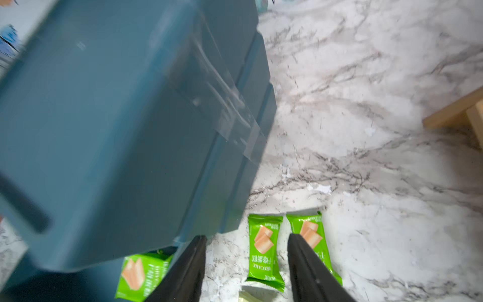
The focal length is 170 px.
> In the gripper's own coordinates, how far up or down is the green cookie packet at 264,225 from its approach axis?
Down: 11.1 centimetres.
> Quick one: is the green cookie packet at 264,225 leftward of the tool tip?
Nope.
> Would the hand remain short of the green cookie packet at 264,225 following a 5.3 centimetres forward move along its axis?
Yep.
